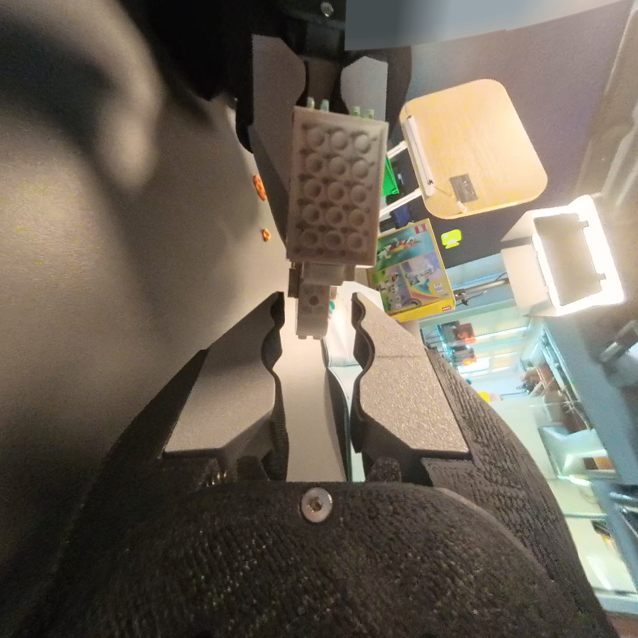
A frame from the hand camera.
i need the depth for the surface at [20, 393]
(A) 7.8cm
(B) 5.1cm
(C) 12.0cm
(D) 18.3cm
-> A
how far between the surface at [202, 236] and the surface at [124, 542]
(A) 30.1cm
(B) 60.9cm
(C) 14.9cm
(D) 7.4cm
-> C
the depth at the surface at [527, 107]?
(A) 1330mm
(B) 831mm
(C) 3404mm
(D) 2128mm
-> A
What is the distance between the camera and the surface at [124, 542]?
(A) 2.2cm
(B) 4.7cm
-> B
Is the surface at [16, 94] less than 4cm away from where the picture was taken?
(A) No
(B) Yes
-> A
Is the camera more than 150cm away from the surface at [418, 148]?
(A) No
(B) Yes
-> A
